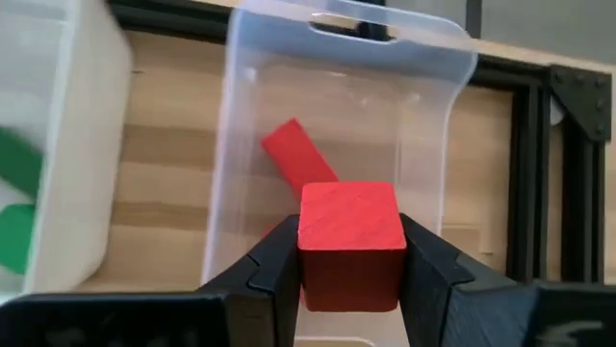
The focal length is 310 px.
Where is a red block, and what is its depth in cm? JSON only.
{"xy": [351, 241], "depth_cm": 8.4}
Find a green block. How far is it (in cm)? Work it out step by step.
Location: (17, 213)
Edges: (17, 204), (17, 273)
Span in pixels = 273 − 204 = 69 px
Physical span ≈ 4.3 cm
Depth = focal length × physical span ÷ span in pixels = 310 × 4.3 ÷ 69 = 19.3 cm
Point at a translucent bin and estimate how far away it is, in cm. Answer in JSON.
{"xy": [369, 91], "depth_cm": 25.8}
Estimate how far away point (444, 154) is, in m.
0.267
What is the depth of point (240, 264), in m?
0.070
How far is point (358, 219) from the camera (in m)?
0.090
